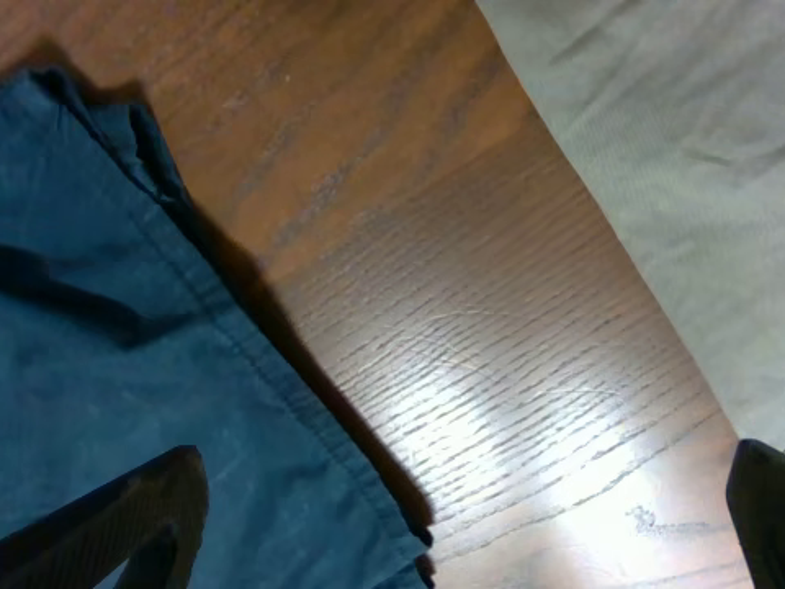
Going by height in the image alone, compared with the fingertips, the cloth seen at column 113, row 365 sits higher.
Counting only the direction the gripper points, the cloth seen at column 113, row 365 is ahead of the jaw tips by 12.6cm.
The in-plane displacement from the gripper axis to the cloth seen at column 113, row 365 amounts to 15.6cm to the left and 5.5cm down.
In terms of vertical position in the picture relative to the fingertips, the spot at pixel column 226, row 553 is further down.
